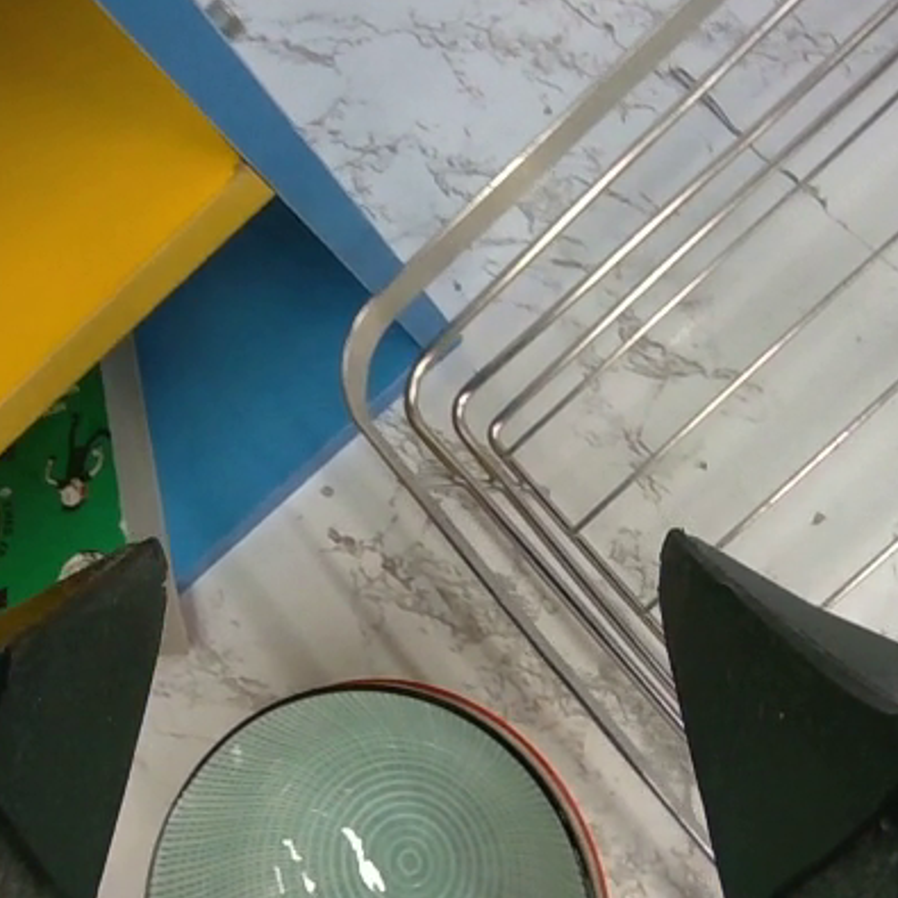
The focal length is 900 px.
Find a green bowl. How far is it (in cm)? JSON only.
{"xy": [369, 840], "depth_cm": 25.6}
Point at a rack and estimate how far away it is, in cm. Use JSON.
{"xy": [840, 358], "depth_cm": 27.3}
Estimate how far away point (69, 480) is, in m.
0.302
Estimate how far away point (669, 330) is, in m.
0.290
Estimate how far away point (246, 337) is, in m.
0.320
